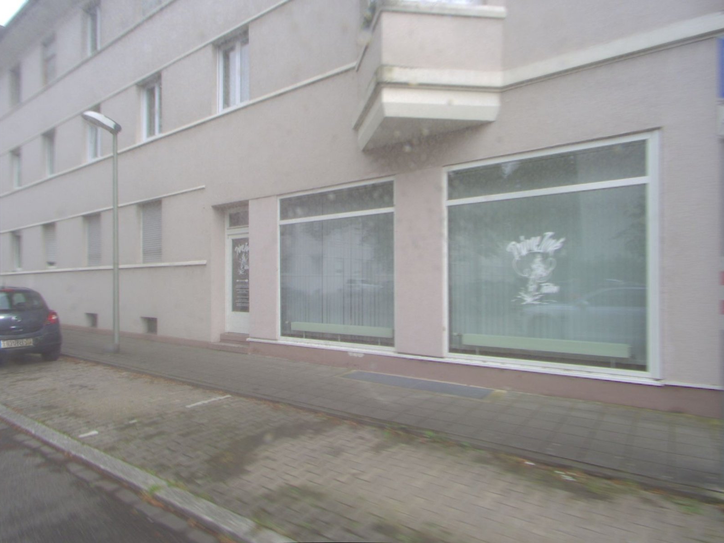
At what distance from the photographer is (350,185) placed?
7356 millimetres

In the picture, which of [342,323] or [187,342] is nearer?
[342,323]

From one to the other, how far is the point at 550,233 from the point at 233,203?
619 centimetres

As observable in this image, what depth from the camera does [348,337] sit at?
780 centimetres

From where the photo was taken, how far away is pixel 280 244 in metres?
8.30

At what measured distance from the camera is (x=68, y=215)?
1354 cm

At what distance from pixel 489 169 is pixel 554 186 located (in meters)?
0.93

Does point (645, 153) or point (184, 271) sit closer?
point (645, 153)

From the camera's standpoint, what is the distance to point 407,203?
6.75m

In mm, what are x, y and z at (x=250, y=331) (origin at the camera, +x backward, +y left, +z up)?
(-8693, 2222, -1143)

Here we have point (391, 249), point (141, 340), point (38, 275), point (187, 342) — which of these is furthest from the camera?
point (38, 275)

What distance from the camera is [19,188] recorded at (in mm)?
16520

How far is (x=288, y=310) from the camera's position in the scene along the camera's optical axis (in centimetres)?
862

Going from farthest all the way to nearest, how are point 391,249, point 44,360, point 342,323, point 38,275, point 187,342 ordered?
point 38,275 > point 187,342 > point 44,360 > point 342,323 > point 391,249

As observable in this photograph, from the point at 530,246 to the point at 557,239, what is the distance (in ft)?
1.47

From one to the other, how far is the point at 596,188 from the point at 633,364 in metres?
2.05

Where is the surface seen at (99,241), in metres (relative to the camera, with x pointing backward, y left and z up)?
(-12.65, 7.71, 0.84)

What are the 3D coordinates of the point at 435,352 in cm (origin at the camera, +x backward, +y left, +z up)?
(-645, -105, -112)

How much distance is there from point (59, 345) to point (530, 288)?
858 cm

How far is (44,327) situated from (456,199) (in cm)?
777

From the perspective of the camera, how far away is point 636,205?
5.42 meters

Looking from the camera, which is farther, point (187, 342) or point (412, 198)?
point (187, 342)

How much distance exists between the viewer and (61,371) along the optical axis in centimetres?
734
